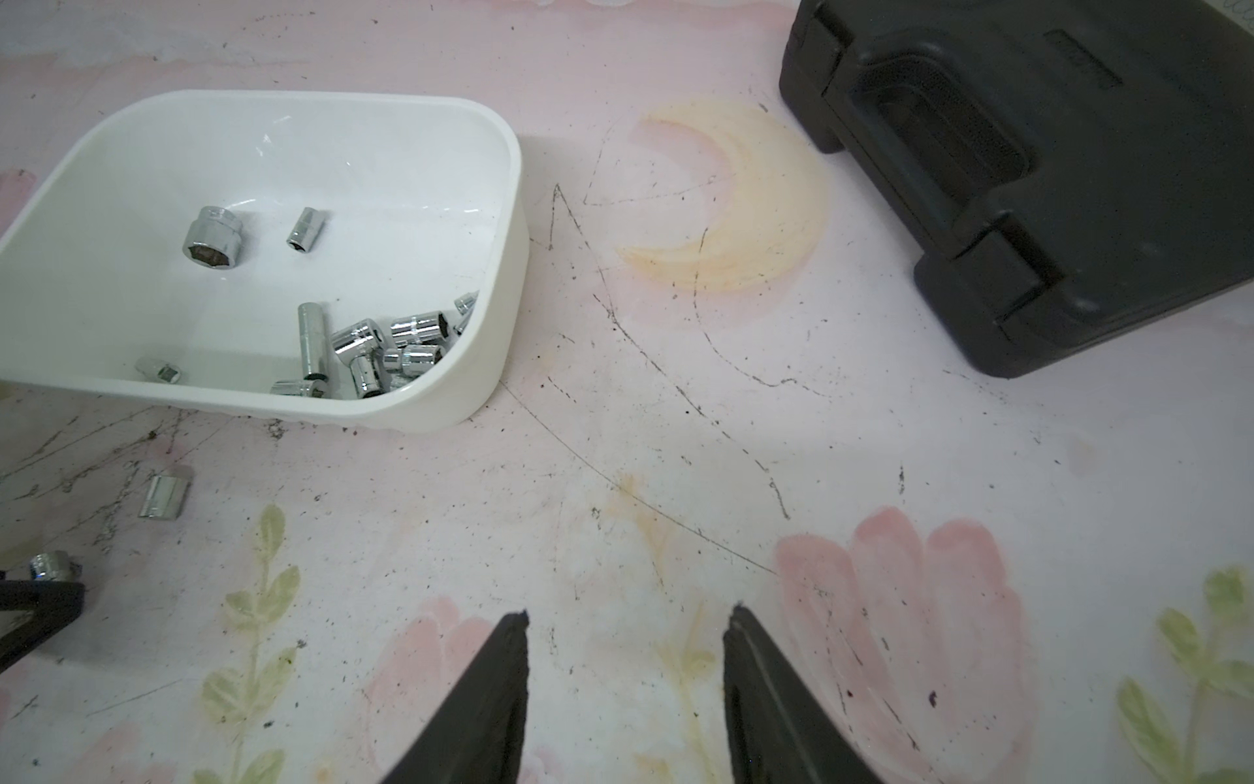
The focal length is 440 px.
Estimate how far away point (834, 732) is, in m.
0.062
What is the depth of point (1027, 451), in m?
0.215
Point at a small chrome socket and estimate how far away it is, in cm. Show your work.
Location: (211, 246)
Opposite edges: (205, 266), (224, 208)
Apparent size = sqrt((224 - 205)^2 + (266 - 208)^2) = 61 px
Physical size: about 3.6 cm
Distance from the camera = focal length * physical size / apparent size = 440 * 3.6 / 61 = 26.0 cm
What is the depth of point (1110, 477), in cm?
20.8
